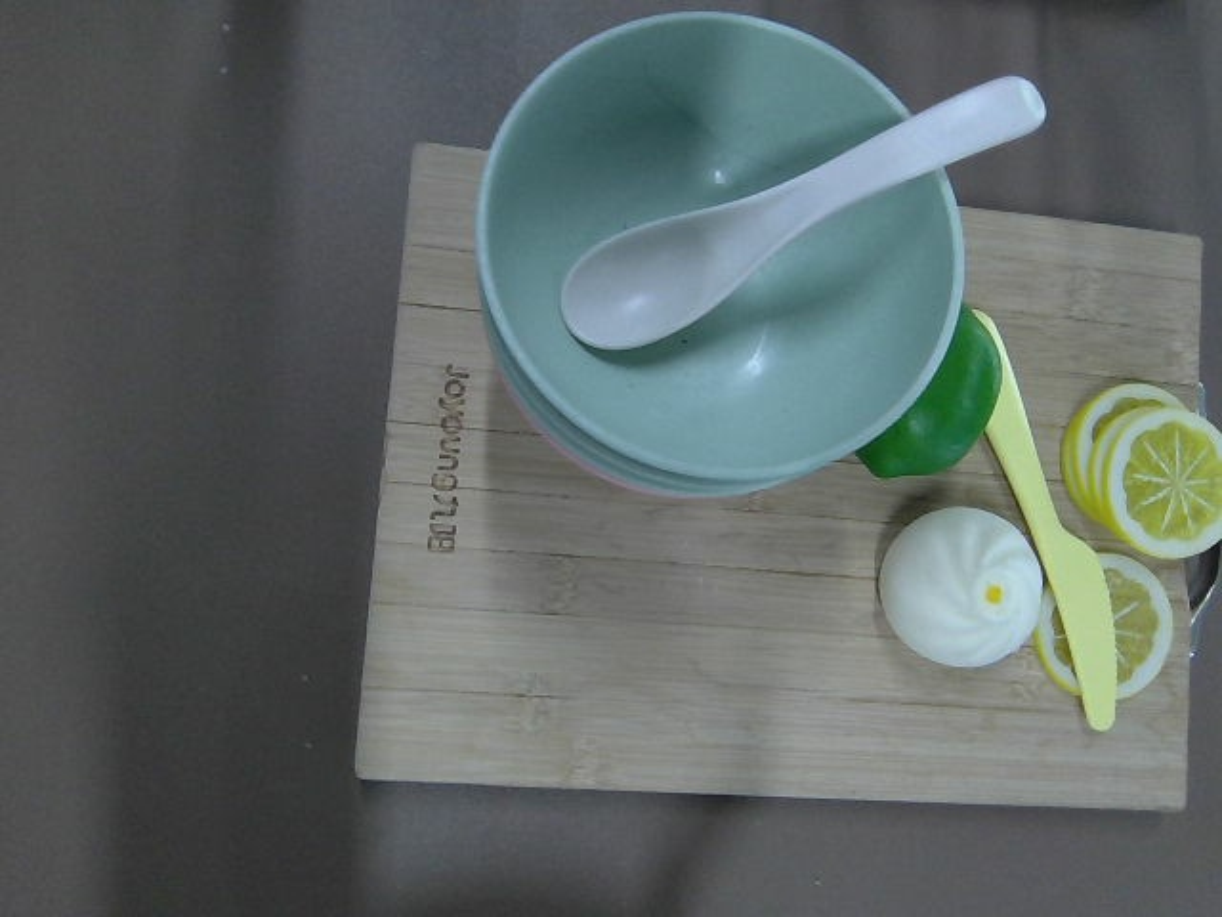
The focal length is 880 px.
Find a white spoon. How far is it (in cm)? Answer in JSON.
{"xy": [646, 281], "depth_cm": 28.1}
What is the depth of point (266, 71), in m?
0.344
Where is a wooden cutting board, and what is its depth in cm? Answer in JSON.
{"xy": [596, 635], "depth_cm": 33.8}
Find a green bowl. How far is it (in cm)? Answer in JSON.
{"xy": [676, 113], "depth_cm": 27.9}
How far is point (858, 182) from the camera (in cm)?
25.3
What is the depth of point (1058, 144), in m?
0.380
